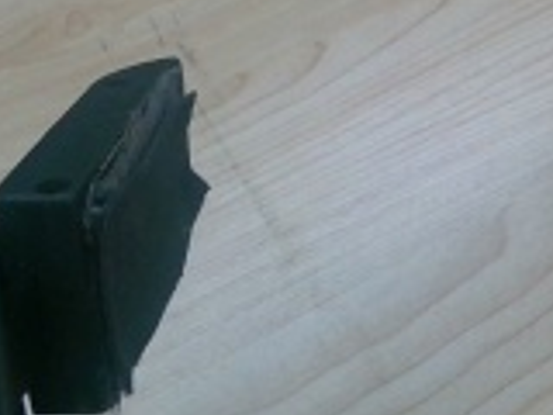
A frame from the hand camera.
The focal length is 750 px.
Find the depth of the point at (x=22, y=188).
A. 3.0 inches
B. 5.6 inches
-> A.
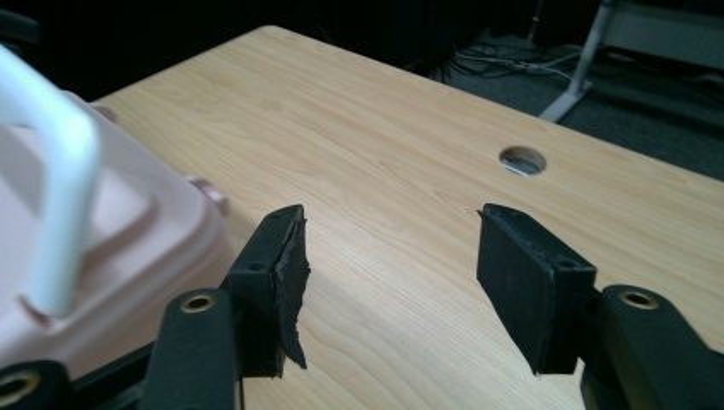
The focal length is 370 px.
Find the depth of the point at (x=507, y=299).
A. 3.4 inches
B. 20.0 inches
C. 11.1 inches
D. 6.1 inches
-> A.
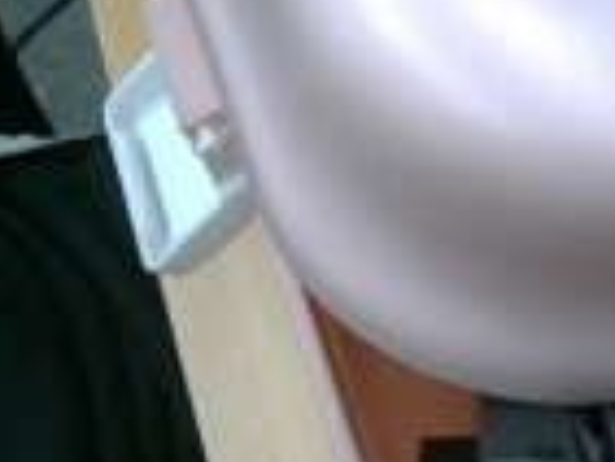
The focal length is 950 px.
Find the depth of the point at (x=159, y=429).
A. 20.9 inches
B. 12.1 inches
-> B.
